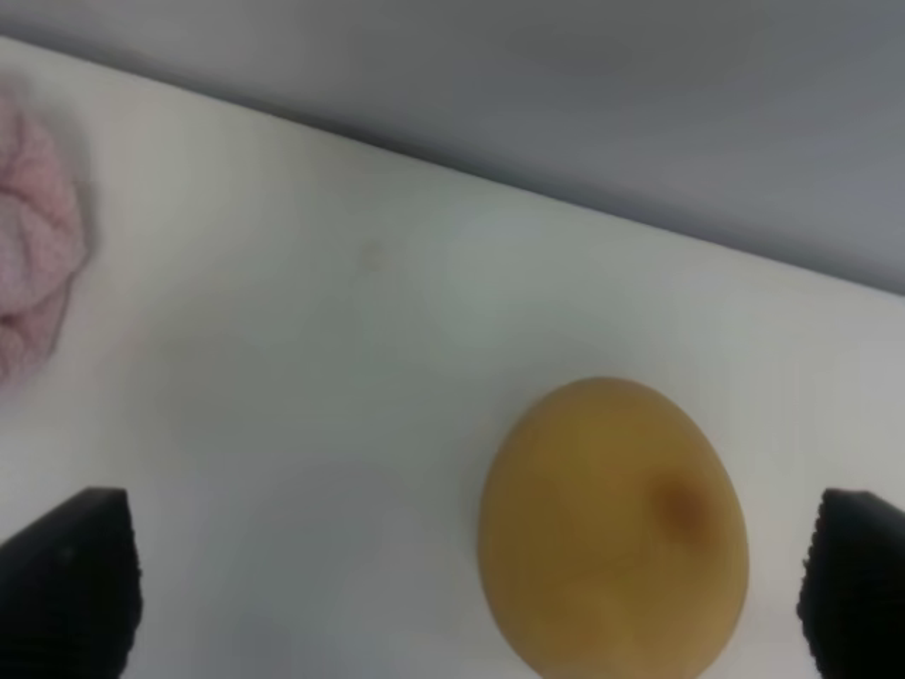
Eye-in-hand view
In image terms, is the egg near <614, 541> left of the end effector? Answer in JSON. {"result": false}
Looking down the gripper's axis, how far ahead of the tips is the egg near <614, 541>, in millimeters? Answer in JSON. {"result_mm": 42}
